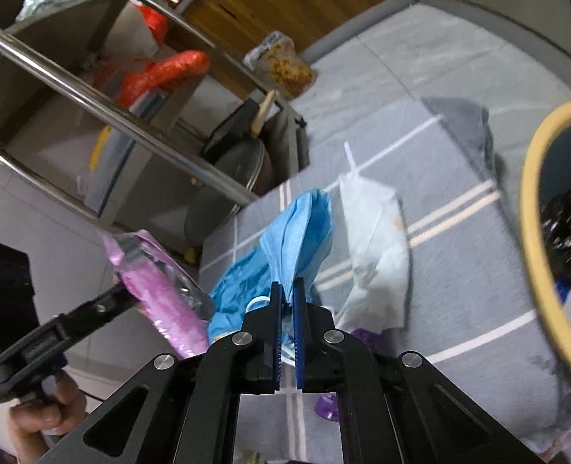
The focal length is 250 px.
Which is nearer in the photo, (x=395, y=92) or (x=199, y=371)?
(x=199, y=371)

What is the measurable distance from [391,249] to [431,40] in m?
0.945

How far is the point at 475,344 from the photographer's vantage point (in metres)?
0.143

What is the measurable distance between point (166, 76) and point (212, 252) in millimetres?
396

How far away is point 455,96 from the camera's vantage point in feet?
1.591

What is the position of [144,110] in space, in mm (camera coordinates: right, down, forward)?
(-265, -226, 378)

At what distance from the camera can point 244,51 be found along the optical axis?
1.111 m

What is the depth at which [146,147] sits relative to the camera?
34.8 centimetres

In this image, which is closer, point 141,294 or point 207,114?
point 141,294

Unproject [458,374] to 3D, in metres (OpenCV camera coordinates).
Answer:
(0.137, 0.115, 0.141)

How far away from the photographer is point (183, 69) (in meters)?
0.435

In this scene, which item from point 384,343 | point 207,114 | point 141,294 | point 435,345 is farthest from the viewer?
point 207,114

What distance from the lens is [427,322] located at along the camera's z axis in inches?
7.19

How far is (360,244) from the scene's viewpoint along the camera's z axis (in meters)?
0.251

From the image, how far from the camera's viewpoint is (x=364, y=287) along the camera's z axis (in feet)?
0.676

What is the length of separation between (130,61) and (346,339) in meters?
1.106

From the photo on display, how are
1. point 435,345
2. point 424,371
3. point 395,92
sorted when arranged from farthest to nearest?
point 395,92
point 435,345
point 424,371

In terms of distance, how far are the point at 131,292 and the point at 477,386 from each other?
259 millimetres

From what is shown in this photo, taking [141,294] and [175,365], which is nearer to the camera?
[175,365]

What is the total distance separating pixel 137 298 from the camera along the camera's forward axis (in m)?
0.146

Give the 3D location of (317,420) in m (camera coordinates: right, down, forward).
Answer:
(0.031, 0.192, 0.204)

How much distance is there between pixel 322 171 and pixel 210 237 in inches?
11.52

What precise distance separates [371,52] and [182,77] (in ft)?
2.767
